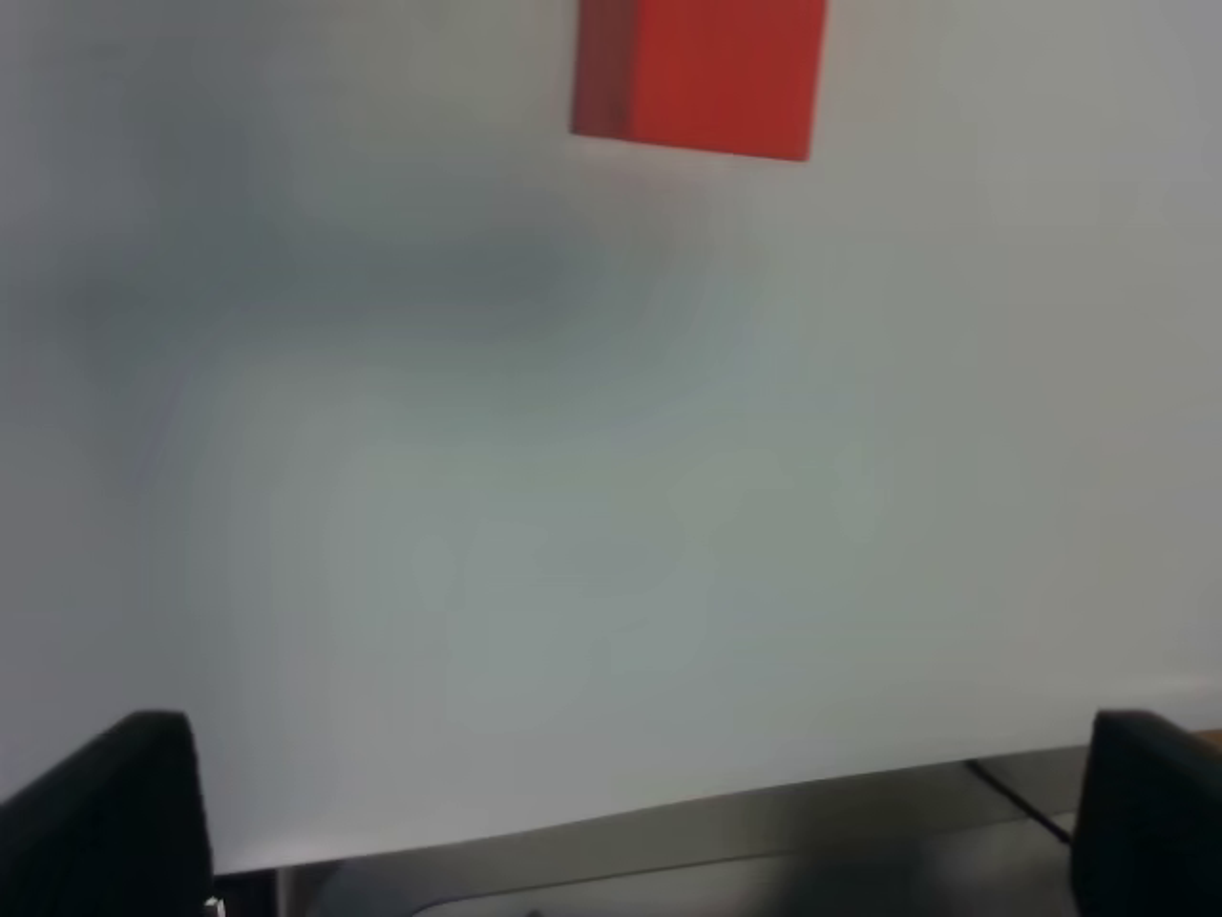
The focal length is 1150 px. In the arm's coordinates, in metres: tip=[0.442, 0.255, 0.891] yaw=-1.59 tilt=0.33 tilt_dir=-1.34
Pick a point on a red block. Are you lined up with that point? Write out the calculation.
Red block: pixel (697, 75)
Going straight down, the gripper lands at: (428, 411)
Error right in the image ≈ 0.048 m
Error up in the image ≈ 0.068 m
Image right, in the arm's axes = (cos(yaw), sin(yaw)) = (cos(-1.59), sin(-1.59)) = (-0.019, -1.000)
Image up, in the arm's axes = (-sin(yaw), cos(yaw)) = (1.000, -0.019)
Move = error right · image right + error up · image up = 0.048 · (-0.019, -1.000) + 0.068 · (1.000, -0.019) = (0.067, -0.049) m
New position = tip + move = (0.442, 0.255) + (0.067, -0.049) = (0.509, 0.206) m
Length of the move = √(0.067² + (-0.049)²) = 0.083 m
Lined up (within 0.02 m)? 0.083 ≥ 0.02, so no
